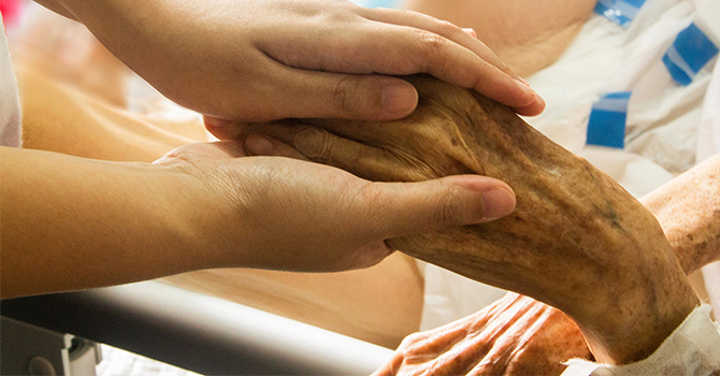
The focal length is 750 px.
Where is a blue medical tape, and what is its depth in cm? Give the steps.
Position in the image: (608, 120)
Edges: (601, 145), (618, 92)
Apparent span = √((618 - 601)² + (145 - 92)²) = 56 px
Physical span ≈ 3.0 cm
Distance = focal length · physical span / apparent span = 750 · 3.0 / 56 = 40.2 cm
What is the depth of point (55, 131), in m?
0.363
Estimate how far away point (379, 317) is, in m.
0.368
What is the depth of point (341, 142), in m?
0.269
